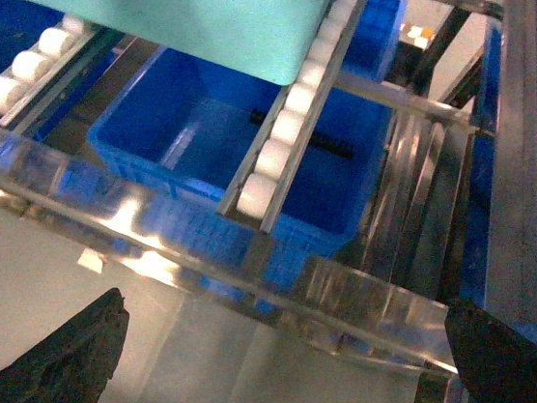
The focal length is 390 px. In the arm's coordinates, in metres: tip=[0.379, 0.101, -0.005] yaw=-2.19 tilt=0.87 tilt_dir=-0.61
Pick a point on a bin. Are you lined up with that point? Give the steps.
Bin: pixel (185, 15)
Where the gripper would land, going straight down: (259, 347)
Gap right in the image ≈ -0.069 m
Gap up in the image ≈ 0.245 m
Image right, in the arm's axes = (cos(yaw), sin(yaw)) = (cos(-2.19), sin(-2.19)) = (-0.580, -0.814)
Image up, in the arm's axes = (-sin(yaw), cos(yaw)) = (0.814, -0.580)
Move = gap right × image right + gap up × image up = -0.069 × (-0.580, -0.814) + 0.245 × (0.814, -0.580) = (0.239, -0.086) m
Goal = tip + move = (0.379, 0.101) + (0.239, -0.086) = (0.618, 0.015) m
Length of the move = √(0.239² + (-0.086)²) = 0.254 m
Lined up (within 0.02 m)? 0.254 ≥ 0.02, so no
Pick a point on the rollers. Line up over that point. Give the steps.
Rollers: pixel (276, 156)
Where the gripper would land, going straight down: (259, 347)
Gap right in the image ≈ 0.006 m
Gap up in the image ≈ 0.134 m
Image right, in the arm's axes = (cos(yaw), sin(yaw)) = (cos(-2.19), sin(-2.19)) = (-0.580, -0.814)
Image up, in the arm's axes = (-sin(yaw), cos(yaw)) = (0.814, -0.580)
Move = gap right × image right + gap up × image up = 0.006 × (-0.580, -0.814) + 0.134 × (0.814, -0.580) = (0.106, -0.083) m
Goal = tip + move = (0.379, 0.101) + (0.106, -0.083) = (0.485, 0.018) m
Length of the move = √(0.106² + (-0.083)²) = 0.135 m
Lined up already (within 0.02 m)? 0.135 ≥ 0.02, so no
